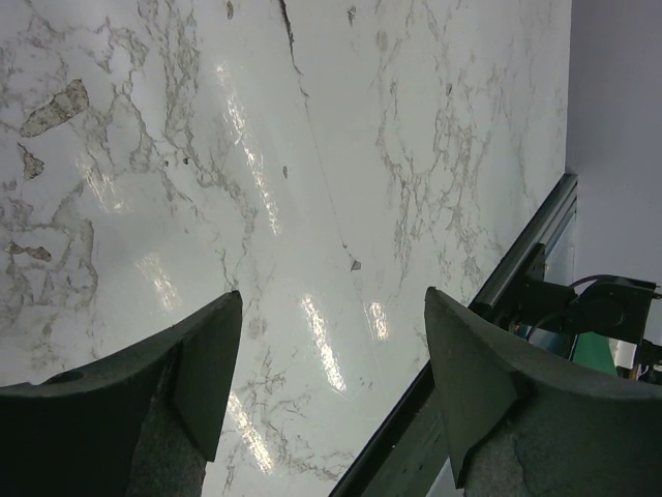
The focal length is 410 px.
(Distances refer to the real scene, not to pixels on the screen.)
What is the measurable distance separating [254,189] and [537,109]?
1.444 feet

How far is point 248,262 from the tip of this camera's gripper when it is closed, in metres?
0.077

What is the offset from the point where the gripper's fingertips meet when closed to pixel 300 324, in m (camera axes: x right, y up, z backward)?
(-0.021, -0.027, -0.099)

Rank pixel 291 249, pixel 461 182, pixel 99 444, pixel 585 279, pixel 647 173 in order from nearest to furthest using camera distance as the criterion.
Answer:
pixel 99 444, pixel 291 249, pixel 461 182, pixel 585 279, pixel 647 173

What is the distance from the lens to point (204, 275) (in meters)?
0.193

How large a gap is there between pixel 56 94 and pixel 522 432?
0.169 meters

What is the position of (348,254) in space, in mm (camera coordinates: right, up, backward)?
(7, -3, -271)

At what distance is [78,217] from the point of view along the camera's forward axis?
0.489 feet

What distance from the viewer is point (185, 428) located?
0.308ft

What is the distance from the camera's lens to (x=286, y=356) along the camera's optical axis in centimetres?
24.3

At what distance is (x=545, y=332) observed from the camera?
1.789ft

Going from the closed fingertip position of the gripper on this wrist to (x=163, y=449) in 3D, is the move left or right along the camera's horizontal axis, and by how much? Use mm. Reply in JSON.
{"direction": "left", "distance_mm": 34}

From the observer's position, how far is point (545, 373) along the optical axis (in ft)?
0.245

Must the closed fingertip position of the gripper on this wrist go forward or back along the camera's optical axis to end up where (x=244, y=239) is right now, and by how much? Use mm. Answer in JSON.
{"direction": "forward", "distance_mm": 58}

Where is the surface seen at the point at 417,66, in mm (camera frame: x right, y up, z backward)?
(58, 133, -293)

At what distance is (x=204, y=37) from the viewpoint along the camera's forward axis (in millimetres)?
172

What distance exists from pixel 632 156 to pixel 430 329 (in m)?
0.691

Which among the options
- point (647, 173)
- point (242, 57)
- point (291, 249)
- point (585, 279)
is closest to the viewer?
point (242, 57)

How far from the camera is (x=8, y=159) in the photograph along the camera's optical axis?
0.131 meters

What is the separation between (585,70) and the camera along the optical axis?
23.91 inches

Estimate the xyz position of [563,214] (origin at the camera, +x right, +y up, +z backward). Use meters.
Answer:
(0.378, 0.059, -0.672)

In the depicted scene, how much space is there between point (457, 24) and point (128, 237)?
0.990 ft

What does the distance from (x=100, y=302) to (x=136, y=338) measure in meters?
0.023

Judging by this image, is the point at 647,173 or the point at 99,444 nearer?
the point at 99,444

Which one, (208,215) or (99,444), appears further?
(208,215)
